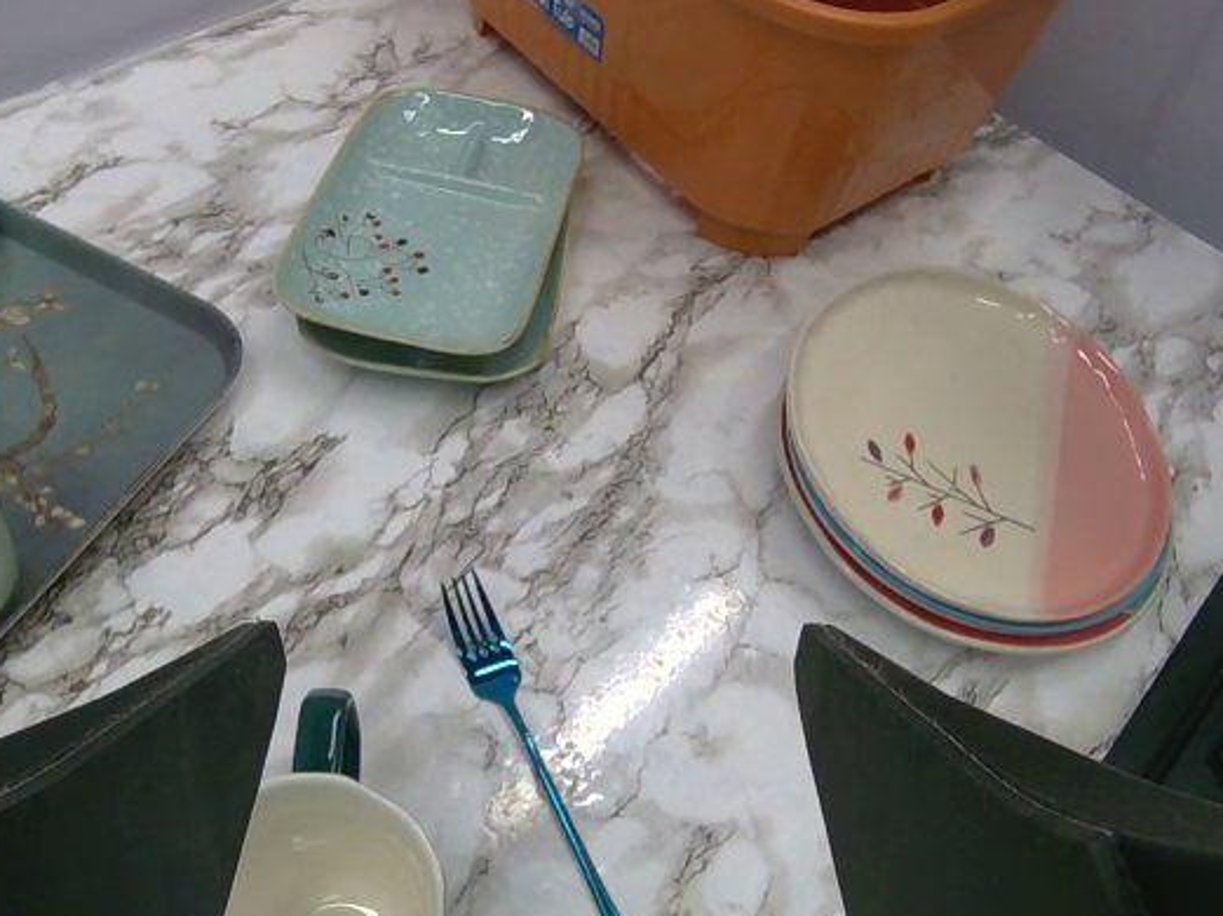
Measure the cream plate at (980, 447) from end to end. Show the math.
Real size ≈ 20.6 cm
Endpoints: (836, 302), (1128, 595)
Apparent size = √((1128 − 836)² + (595 − 302)²) = 414 px
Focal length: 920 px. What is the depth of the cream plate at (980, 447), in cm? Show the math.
Distance from the camera = focal length × real size / apparent size = 920 × 20.6 / 414 = 45.8 cm
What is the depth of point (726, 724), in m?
0.421
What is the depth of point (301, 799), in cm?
27.8
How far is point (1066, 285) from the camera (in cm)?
60.4
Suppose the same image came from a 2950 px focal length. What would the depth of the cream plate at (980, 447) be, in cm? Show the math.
Distance from the camera = focal length × real size / apparent size = 2950 × 20.6 / 414 = 146.8 cm
